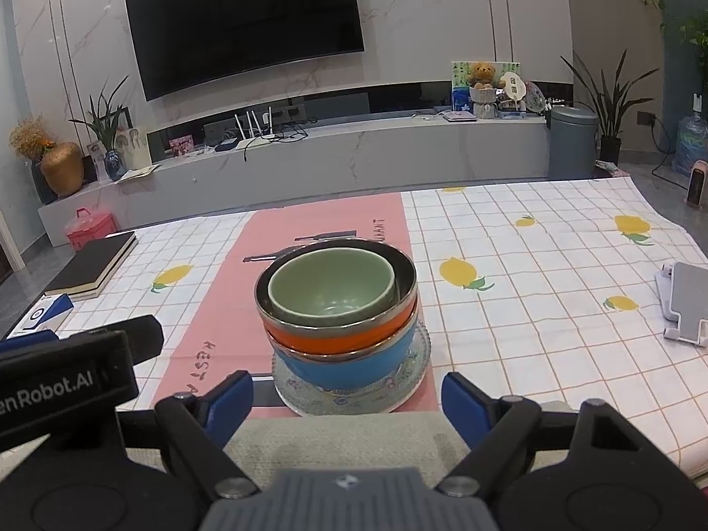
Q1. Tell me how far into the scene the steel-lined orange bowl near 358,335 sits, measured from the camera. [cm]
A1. Approximately 25.7 centimeters.

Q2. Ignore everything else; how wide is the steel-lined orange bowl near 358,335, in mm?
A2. 116 millimeters or so.

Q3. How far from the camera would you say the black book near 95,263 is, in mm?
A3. Roughly 615 millimeters from the viewpoint.

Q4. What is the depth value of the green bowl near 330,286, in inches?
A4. I'd say 11.4 inches.

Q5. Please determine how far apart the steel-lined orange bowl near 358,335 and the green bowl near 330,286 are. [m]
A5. About 0.051 meters.

